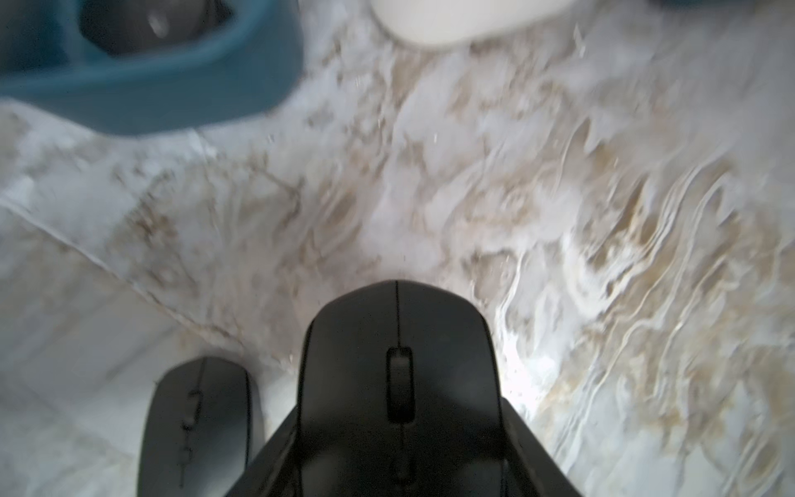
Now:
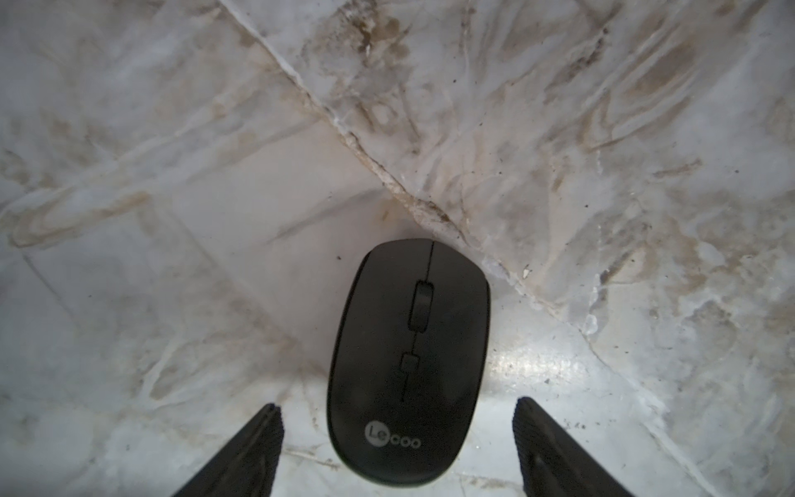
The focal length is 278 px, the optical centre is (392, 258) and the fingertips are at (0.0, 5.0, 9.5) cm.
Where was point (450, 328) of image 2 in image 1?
[214, 421]
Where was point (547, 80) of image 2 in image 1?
[271, 230]
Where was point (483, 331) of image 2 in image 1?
[246, 414]
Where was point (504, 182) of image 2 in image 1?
[260, 299]
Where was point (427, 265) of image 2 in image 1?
[198, 379]
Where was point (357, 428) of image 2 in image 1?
out of view
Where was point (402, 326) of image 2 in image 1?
[180, 429]
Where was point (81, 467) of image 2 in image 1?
out of view
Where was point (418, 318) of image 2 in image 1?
[189, 420]
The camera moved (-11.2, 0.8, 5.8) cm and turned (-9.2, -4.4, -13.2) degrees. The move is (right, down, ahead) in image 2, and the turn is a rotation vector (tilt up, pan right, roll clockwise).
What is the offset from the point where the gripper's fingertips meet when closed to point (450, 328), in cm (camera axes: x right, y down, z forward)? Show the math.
In image 1: (214, 421)
Lens distortion: small
Without the rotation = (214, 421) rotated by (9.2, 4.4, 13.2) degrees = (229, 324)
Shift in x = 229 − 450 = -221 px
Pixels from centre = 229 − 392 = -163 px
Depth = (focal length × move right − pixels from centre × move ahead) ÷ shift = (278 × (-11.2) − (-163) × 5.8) ÷ (-221) = (-3113.6 − (-945.4)) ÷ (-221) = -2168.2 ÷ (-221) = 9.8 cm
Right of the camera ≈ 2.0 cm
Down from the camera ≈ 2.3 cm
Offset = (right, down, depth) − fingertips = (2.0, 2.3, 9.8) − (0.0, 5.0, 9.5) = (2.0, -2.7, 0.3) cm
Between the fingers? no
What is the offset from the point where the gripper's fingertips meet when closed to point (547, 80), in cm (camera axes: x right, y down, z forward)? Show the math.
In image 1: (271, 230)
Lens distortion: small
Without the rotation = (271, 230) rotated by (9.2, 4.4, 13.2) degrees = (306, 161)
Shift in x = 306 − 547 = -241 px
Pixels from centre = 306 − 392 = -86 px
Depth = (focal length × move right − pixels from centre × move ahead) ÷ shift = (278 × (-11.2) − (-86) × 5.8) ÷ (-241) = (-3113.6 − (-498.8)) ÷ (-241) = -2614.8 ÷ (-241) = 10.8 cm
Right of the camera ≈ 6.0 cm
Down from the camera ≈ -6.5 cm
Offset = (right, down, depth) − fingertips = (6.0, -6.5, 10.8) − (0.0, 5.0, 9.5) = (6.0, -11.5, 1.3) cm
Between the fingers? no
